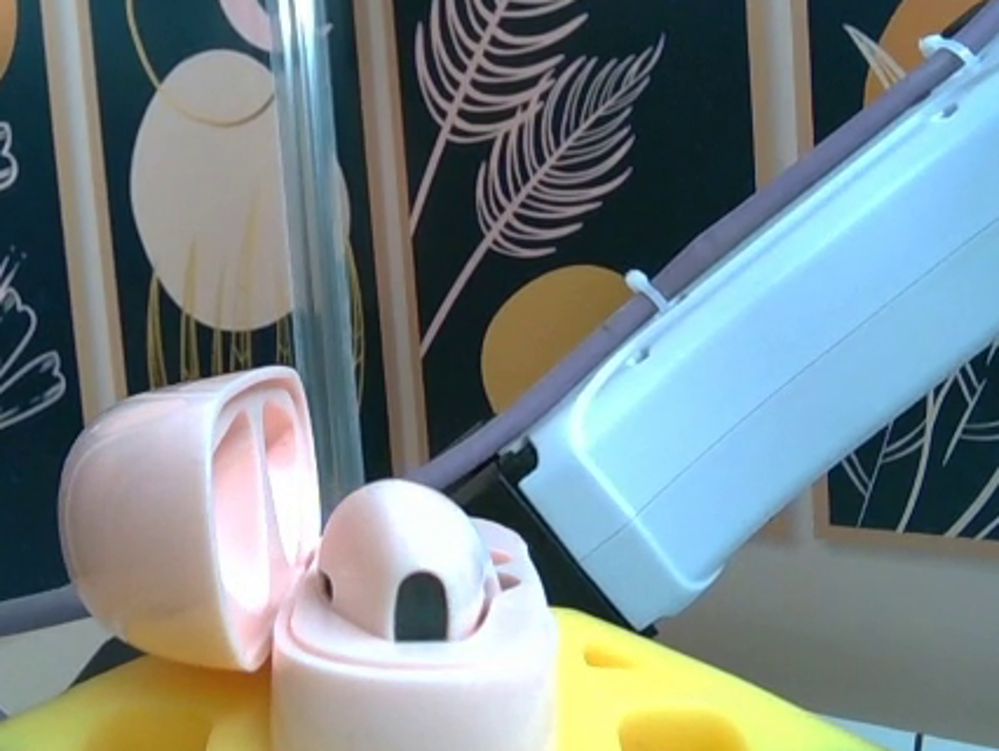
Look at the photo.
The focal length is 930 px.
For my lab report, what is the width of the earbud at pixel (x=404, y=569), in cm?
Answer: 1.3 centimetres
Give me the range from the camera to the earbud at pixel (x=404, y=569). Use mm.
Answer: 63 millimetres
